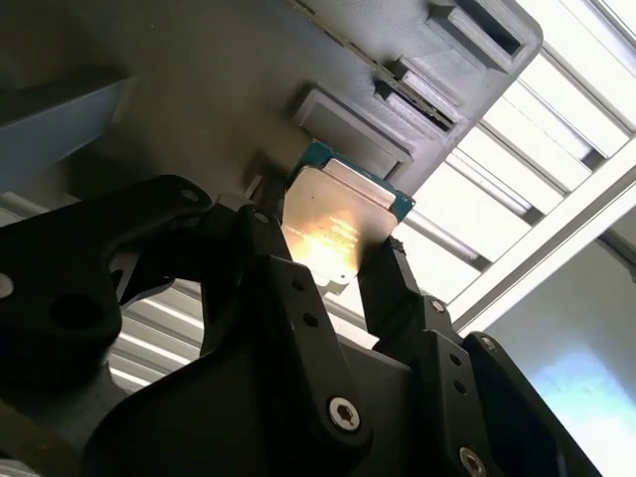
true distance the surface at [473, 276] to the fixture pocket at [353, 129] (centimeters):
12.8
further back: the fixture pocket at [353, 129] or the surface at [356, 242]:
fixture pocket at [353, 129]
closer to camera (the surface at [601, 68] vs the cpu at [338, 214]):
cpu at [338, 214]
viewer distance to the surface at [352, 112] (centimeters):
18.2
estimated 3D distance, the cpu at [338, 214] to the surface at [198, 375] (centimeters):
8.4
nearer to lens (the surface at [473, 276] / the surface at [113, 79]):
surface at [113, 79]
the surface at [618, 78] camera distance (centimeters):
18.4
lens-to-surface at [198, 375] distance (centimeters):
6.7
